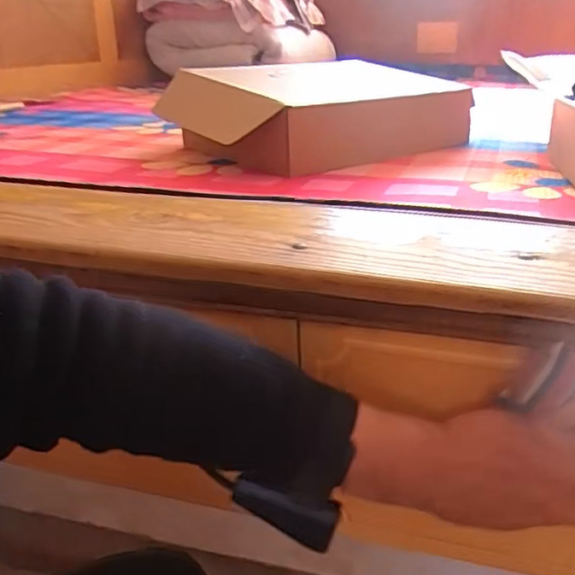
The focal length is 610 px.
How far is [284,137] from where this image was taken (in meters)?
0.761

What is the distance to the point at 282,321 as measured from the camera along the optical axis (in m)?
0.459

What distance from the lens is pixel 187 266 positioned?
45.5 centimetres

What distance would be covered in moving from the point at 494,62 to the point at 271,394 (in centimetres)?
201.3

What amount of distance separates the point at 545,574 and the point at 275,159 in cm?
55.5

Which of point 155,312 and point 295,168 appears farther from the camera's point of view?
point 295,168

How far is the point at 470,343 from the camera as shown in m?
0.408

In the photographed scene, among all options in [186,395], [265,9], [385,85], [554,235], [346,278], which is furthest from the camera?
[265,9]

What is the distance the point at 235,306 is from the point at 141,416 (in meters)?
0.120

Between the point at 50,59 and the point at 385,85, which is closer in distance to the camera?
the point at 385,85

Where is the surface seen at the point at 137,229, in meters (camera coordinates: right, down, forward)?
(-0.121, -0.048, 0.516)

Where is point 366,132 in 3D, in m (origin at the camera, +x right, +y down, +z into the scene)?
(0.107, -0.207, 0.792)

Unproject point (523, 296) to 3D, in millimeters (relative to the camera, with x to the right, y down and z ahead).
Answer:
(153, 6, 379)

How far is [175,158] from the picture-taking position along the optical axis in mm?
850

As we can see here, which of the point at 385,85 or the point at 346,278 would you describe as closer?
the point at 346,278

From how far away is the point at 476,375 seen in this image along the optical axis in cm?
42.0

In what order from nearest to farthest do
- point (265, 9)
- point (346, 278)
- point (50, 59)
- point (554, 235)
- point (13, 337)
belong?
point (13, 337) < point (346, 278) < point (554, 235) < point (50, 59) < point (265, 9)

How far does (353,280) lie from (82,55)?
5.095ft

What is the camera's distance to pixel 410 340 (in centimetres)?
42.6

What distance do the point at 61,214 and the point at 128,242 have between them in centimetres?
10.5

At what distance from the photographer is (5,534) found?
1.100m

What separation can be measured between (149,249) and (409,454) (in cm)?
24.2

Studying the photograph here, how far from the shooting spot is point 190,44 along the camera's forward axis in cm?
191.0
